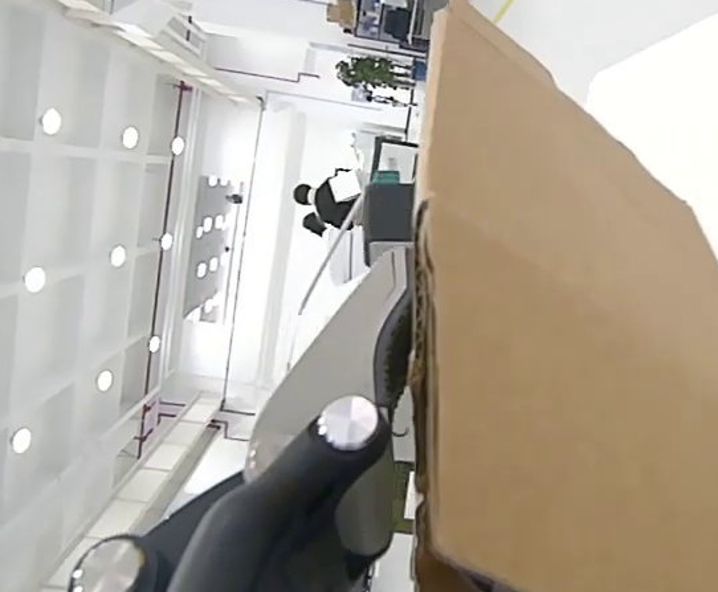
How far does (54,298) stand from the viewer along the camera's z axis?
19.985 feet

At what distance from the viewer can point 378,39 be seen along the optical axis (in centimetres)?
497.3

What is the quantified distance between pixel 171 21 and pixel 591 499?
652.7cm

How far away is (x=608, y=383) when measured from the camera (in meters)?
0.083

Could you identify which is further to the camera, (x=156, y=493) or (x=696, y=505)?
(x=156, y=493)

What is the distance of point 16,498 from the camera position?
5.922 meters

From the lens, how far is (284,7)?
16.268 ft

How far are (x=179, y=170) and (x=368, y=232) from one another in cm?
750.4

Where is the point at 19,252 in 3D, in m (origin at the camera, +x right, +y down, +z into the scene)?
(-2.778, -0.363, 5.514)

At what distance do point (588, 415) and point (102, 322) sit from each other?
7167 mm

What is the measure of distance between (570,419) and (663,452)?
0.049ft

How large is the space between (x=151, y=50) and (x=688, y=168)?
21.609ft

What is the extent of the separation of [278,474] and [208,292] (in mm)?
7439

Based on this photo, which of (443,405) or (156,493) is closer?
(443,405)

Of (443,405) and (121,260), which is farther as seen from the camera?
(121,260)

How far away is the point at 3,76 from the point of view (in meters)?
5.063

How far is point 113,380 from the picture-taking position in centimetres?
696.8

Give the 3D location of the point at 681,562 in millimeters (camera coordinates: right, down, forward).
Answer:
(36, 30, 68)

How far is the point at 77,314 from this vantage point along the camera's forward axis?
6.444 meters

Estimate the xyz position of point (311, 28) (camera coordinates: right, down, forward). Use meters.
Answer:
(-0.397, -2.121, 4.967)

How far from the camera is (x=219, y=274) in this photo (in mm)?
7307
